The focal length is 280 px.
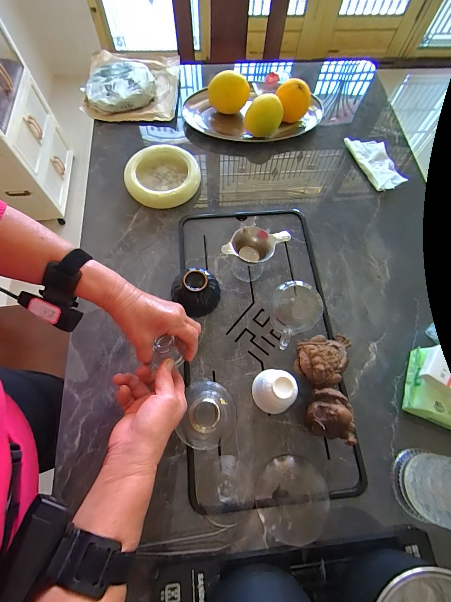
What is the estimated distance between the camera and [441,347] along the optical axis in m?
0.419

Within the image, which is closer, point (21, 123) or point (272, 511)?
point (272, 511)

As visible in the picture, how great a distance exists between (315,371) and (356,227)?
1.130 ft

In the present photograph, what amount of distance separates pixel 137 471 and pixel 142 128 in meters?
0.718

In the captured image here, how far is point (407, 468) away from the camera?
0.395m

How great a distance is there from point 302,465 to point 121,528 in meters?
0.267

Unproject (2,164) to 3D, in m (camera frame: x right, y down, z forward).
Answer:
(-0.888, -0.542, 1.114)

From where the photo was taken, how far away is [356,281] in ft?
1.748

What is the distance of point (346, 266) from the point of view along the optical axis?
546mm

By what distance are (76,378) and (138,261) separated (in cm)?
22.9

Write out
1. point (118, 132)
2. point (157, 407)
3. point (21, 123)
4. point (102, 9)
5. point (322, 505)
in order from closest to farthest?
point (157, 407), point (322, 505), point (118, 132), point (21, 123), point (102, 9)

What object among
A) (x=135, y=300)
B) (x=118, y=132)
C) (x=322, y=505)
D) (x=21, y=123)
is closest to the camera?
(x=135, y=300)

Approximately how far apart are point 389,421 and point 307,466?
0.494 feet

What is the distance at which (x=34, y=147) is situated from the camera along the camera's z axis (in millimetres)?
1213

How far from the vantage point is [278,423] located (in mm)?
438

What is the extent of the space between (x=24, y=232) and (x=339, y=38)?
98.99 inches

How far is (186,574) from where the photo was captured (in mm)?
357

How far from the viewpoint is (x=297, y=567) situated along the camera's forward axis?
366 millimetres

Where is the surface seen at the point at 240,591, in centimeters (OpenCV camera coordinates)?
(1.8, 35.4, 34.1)

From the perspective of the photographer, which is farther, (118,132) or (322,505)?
(118,132)

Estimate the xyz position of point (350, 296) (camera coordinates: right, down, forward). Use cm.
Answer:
(23.3, -0.8, 52.2)

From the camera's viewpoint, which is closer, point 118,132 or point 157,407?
point 157,407

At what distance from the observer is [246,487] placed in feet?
1.317
